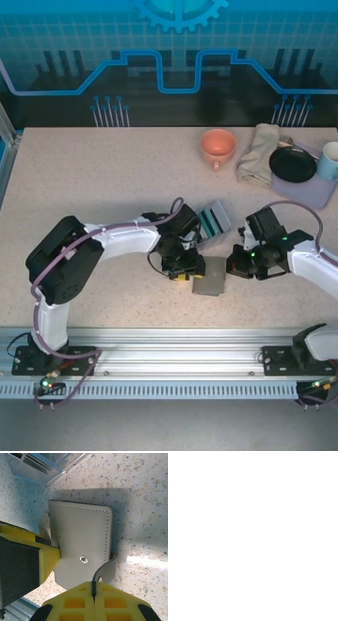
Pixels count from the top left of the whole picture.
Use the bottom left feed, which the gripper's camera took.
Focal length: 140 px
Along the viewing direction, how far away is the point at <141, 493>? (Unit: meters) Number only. 0.106
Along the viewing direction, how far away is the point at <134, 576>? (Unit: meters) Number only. 0.131
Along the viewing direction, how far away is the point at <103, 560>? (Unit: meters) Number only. 0.123
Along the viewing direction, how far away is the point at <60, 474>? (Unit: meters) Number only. 0.145
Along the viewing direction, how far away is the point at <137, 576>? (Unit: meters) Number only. 0.129
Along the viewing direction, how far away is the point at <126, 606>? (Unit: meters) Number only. 0.061
